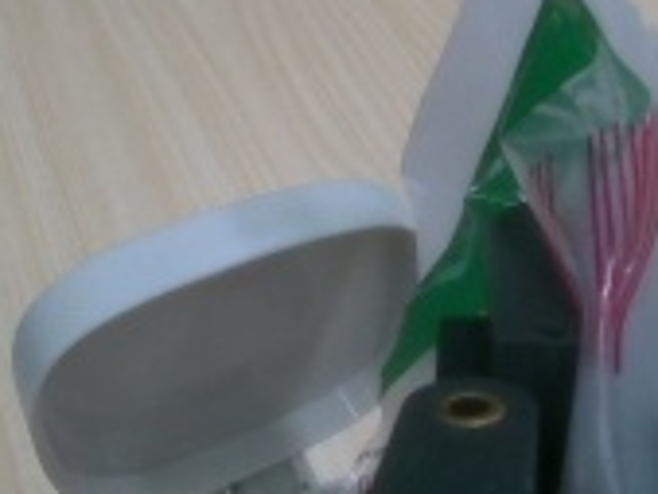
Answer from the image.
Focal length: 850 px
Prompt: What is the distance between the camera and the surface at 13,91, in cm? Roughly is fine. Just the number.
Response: 38

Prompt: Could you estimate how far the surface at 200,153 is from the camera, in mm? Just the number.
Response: 370

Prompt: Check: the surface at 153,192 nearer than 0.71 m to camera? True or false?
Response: True.

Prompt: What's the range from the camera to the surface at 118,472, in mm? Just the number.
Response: 171

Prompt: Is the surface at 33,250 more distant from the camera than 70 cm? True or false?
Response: False.

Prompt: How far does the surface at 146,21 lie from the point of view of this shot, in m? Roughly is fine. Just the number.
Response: 0.41

